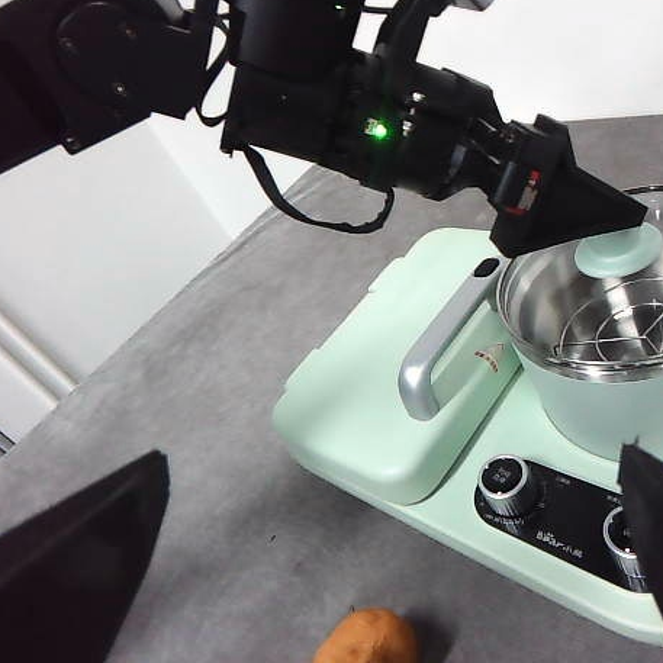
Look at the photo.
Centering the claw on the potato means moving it 0.014 m left and 0.257 m down.
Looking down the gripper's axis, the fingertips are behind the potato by 0.199 m.
